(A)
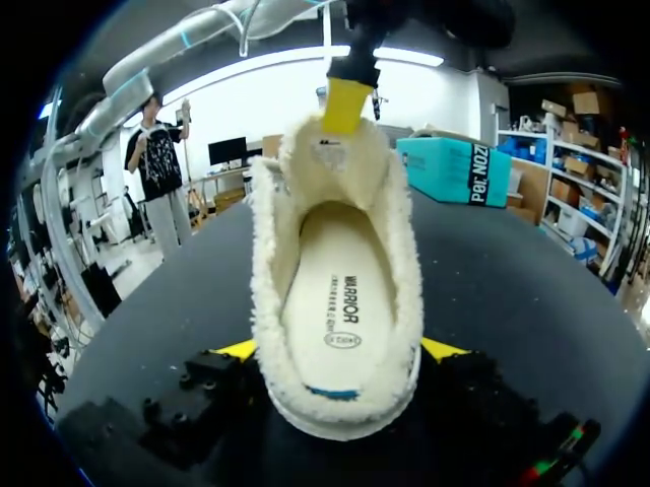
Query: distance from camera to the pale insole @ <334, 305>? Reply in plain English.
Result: Measured from the camera, the pale insole @ <334, 305> is 9.8 cm away.
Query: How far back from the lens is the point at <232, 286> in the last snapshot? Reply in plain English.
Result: The depth at the point at <232, 286> in the last snapshot is 18.2 cm.
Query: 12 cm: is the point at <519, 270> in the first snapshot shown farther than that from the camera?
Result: Yes
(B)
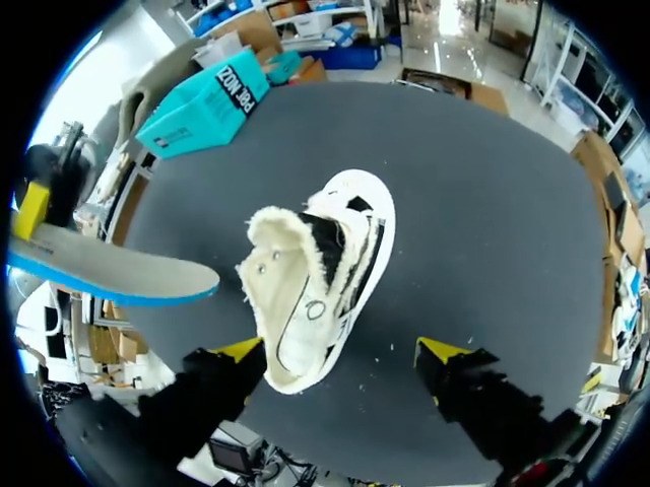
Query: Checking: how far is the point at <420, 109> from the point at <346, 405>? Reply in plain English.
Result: From the point at <420, 109> to the point at <346, 405> it is 48.0 cm.
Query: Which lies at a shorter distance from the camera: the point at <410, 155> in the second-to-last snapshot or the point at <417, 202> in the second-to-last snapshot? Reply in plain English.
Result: Of the point at <410, 155> in the second-to-last snapshot and the point at <417, 202> in the second-to-last snapshot, the camera is closer to the point at <417, 202> in the second-to-last snapshot.
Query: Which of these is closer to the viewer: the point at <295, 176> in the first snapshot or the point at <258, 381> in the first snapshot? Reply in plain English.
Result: Between the point at <295, 176> in the first snapshot and the point at <258, 381> in the first snapshot, the lens is nearest to the point at <258, 381> in the first snapshot.
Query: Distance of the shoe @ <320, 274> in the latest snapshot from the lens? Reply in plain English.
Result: From the lens, the shoe @ <320, 274> in the latest snapshot is about 13.1 cm away.
